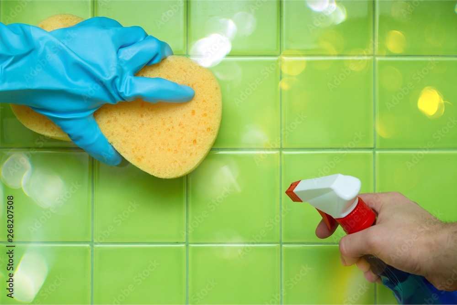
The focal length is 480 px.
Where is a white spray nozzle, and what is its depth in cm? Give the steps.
Position in the image: (328, 194)
Edges: (286, 191), (357, 195)
Apparent size = sqrt((357 - 286)**2 + (195 - 191)**2) = 71 px
Physical size ~ 6.8 cm
Depth = focal length * physical size / apparent size = 480 * 6.8 / 71 = 46.0 cm
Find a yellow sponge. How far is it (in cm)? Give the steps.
Position in the image: (151, 122)
Edges: (13, 106), (217, 128)
Apparent size = sqrt((217 - 13)**2 + (128 - 106)**2) = 205 px
Physical size ~ 23.8 cm
Depth = focal length * physical size / apparent size = 480 * 23.8 / 205 = 55.7 cm
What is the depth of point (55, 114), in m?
0.538
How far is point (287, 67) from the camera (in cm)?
60.9
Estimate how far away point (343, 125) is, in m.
0.611
